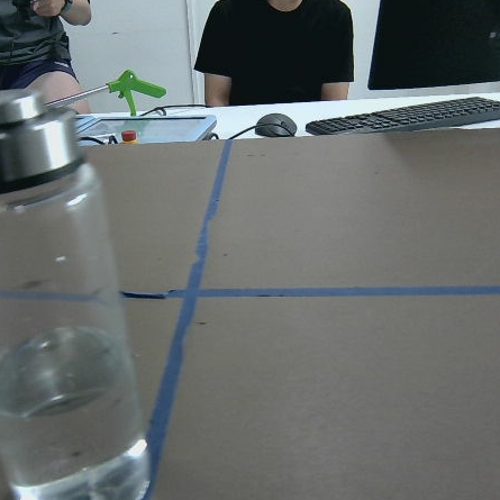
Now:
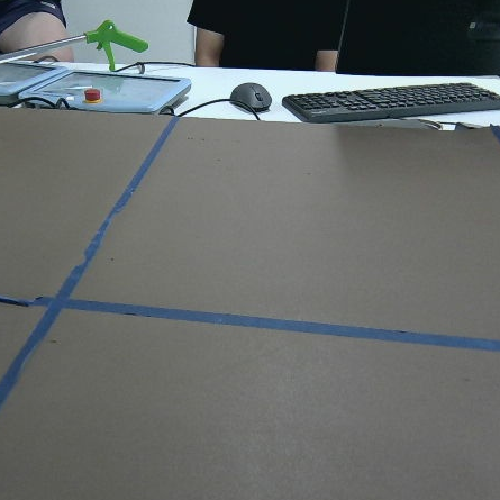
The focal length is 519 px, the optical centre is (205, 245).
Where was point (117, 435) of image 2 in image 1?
[299, 390]
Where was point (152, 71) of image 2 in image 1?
[173, 113]
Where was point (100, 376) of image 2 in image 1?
[260, 346]
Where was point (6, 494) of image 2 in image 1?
[218, 446]
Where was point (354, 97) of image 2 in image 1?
[374, 117]
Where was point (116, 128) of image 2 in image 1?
[176, 154]
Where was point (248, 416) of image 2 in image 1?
[415, 364]
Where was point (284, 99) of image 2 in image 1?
[308, 125]
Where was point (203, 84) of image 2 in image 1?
[227, 120]
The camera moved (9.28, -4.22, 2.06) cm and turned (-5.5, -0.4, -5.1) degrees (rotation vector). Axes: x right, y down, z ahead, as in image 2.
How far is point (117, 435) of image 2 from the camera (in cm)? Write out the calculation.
Match in image 1: (299, 390)
Lens distortion: small
Corrected for the turn = (299, 390) rotated by (5.5, 0.4, 5.1) degrees = (290, 345)
Disparity in x = 290 - 117 = 173 px
Pixels from centre = 290 - 205 = 85 px
Depth = (focal length × move right - pixels from centre × move ahead) / disparity = (519 × 9.28 - 85 × 2.06) / 173 = (4816.32 - 175.1) / 173 = 4641.22 / 173 = 26.8 cm
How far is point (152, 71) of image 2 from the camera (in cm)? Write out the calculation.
Match in image 1: (173, 113)
Lens distortion: small
Corrected for the turn = (173, 113) rotated by (5.5, 0.4, 5.1) degrees = (190, 56)
Disparity in x = 190 - 152 = 38 px
Pixels from centre = 190 - 205 = -15 px
Depth = (focal length × move right - pixels from centre × move ahead) / disparity = (519 × 9.28 - (-15) × 2.06) / 38 = (4816.32 - (-30.9)) / 38 = 4847.22 / 38 = 127.6 cm
